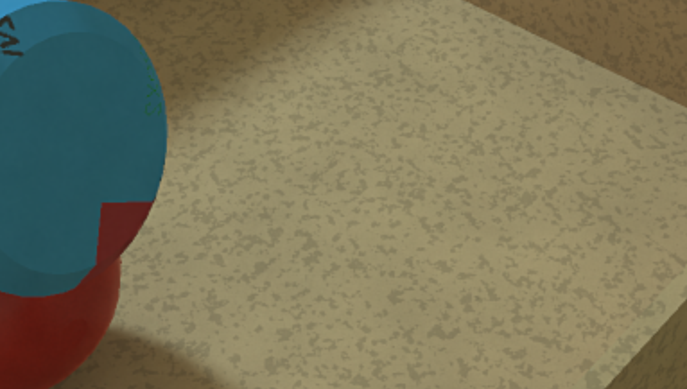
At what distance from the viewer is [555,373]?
1.339ft

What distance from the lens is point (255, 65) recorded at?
51.2cm

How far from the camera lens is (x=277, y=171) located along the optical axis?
47.1 cm

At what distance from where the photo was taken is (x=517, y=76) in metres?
0.508

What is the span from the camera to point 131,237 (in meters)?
0.314

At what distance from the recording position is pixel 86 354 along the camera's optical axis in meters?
0.387

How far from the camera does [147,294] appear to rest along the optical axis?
430mm

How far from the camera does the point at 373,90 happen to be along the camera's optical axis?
0.502m

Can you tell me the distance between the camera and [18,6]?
0.288m

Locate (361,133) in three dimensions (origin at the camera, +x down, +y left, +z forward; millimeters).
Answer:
(-21, -6, 485)
